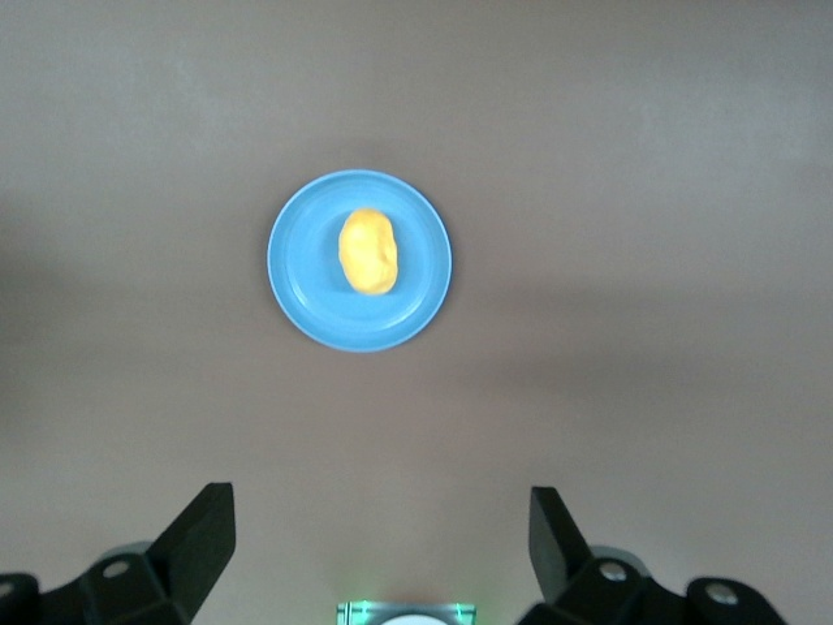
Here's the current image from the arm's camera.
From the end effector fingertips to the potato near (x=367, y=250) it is 36.5 centimeters.
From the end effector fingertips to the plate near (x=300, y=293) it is 42.8 centimeters.
